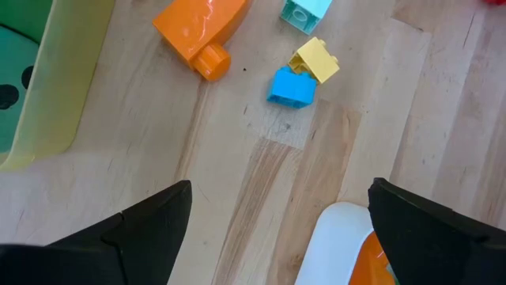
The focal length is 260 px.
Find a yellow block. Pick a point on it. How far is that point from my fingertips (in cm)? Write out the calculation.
Where the fingertips would meet: at (278, 189), depth ≈ 11.0 cm
Yellow block: at (317, 58), depth ≈ 19.4 cm
Forward = object depth - fingertip depth = 19.4 - 11.0 = 8.4 cm
Right of the fingertips ≈ 3.7 cm
Down from the fingertips ≈ -8.4 cm
Straight-line distance = sqrt(forward^2 + right^2 + down^2) = sqrt(8.4^2 + 3.7^2 + (-8.4)^2) = 12.4 cm
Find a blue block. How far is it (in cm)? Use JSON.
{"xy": [292, 87], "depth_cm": 19.2}
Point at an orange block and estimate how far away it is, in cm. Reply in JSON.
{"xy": [198, 28], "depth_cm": 18.3}
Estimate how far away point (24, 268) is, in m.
0.038
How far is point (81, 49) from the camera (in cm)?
18.0
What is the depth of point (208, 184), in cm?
21.9
